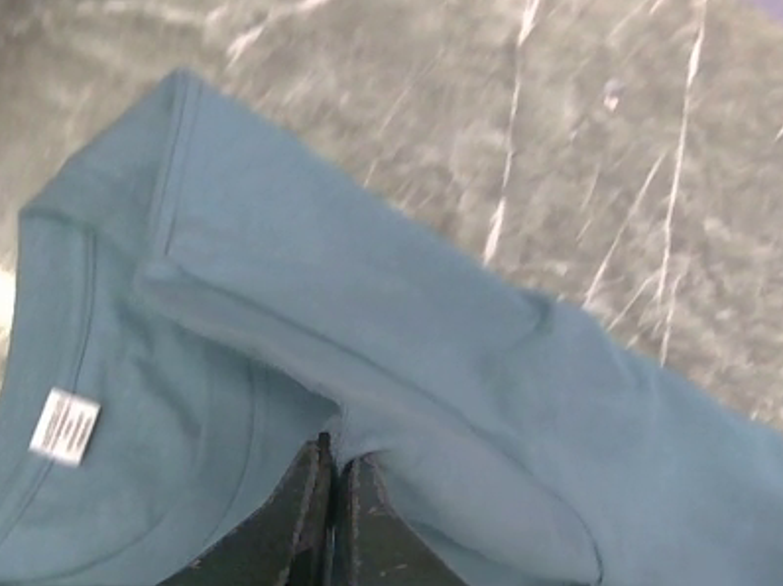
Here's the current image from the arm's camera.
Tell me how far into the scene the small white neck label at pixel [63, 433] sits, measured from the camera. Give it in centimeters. About 30.3 cm from the camera.
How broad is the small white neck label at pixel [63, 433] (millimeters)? My estimate is 20 mm.
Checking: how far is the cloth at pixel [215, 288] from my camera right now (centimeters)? Roughly 31.9 cm from the viewpoint.
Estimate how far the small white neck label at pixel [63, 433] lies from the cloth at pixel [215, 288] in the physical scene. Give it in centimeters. My estimate is 8.3 cm.
